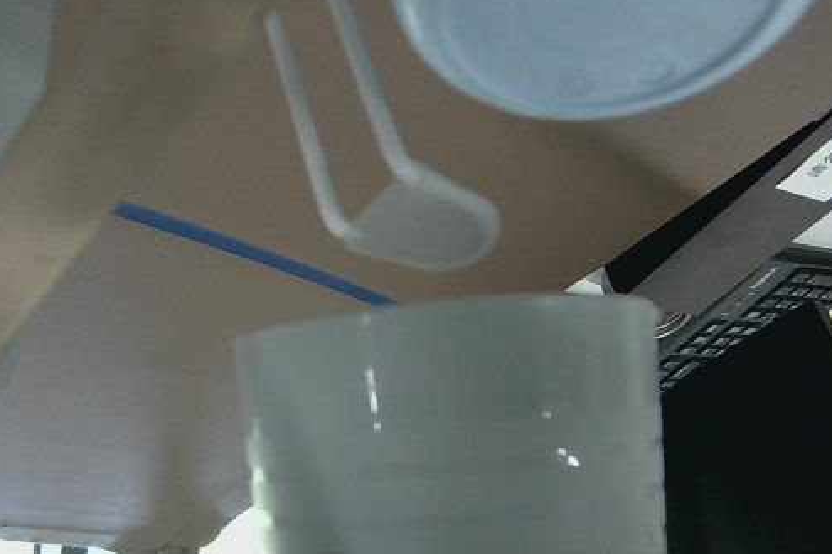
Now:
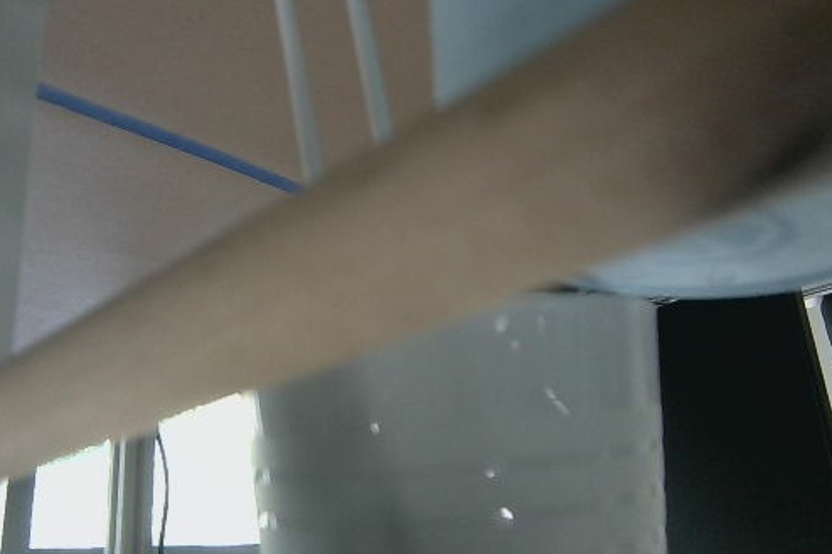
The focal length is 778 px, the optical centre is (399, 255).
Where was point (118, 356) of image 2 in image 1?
[96, 42]
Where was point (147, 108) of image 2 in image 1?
[162, 198]
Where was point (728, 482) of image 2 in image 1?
[803, 539]
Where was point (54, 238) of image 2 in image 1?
[82, 356]
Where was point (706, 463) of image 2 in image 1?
[776, 524]
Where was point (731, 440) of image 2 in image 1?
[797, 492]
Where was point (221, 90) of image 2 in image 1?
[229, 170]
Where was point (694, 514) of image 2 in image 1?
out of view
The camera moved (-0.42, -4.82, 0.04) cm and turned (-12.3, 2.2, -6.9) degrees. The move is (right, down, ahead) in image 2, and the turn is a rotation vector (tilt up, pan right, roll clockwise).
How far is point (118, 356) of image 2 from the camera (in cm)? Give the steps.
Match in image 1: (96, 42)
Lens distortion: small
Corrected for the turn = (96, 42) rotated by (12.3, -2.2, 6.9) degrees = (72, -199)
Parallax in y = -199 − 356 = -555 px
Pixels from centre = -199 − 255 = -454 px
Depth = (focal length × move down − pixels from centre × move ahead) / parallax = (778 × (-4.82) − (-454) × 0.04) / (-555) = (-3749.96 − (-18.16)) / (-555) = -3731.8 / (-555) = 6.7 cm
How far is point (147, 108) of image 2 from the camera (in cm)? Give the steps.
Match in image 1: (162, 198)
Lens distortion: small
Corrected for the turn = (162, 198) rotated by (12.3, -2.2, 6.9) degrees = (137, -9)
Parallax in y = -9 − 108 = -117 px
Pixels from centre = -9 − 255 = -264 px
Depth = (focal length × move down − pixels from centre × move ahead) / parallax = (778 × (-4.82) − (-264) × 0.04) / (-117) = (-3749.96 − (-10.56)) / (-117) = -3739.4 / (-117) = 32.0 cm
